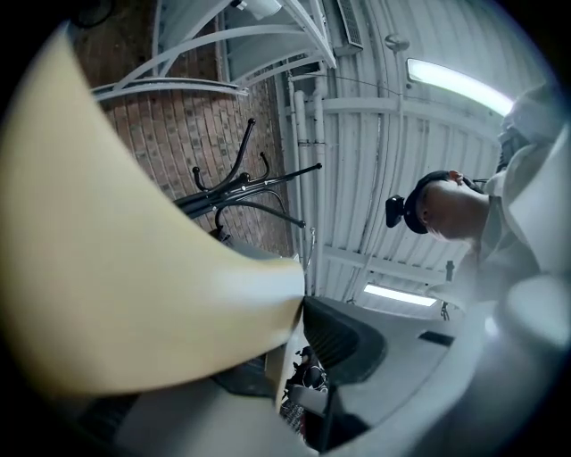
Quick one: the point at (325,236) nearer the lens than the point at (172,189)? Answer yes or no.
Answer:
no
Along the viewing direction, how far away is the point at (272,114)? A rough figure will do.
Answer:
1.1 metres
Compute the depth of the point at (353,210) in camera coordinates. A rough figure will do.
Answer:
1.7 metres
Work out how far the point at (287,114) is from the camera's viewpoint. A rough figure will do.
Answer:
1.2 metres
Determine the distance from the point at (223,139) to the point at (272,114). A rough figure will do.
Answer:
0.7 metres
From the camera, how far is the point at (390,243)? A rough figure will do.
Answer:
1.6 metres
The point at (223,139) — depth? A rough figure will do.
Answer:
0.7 metres
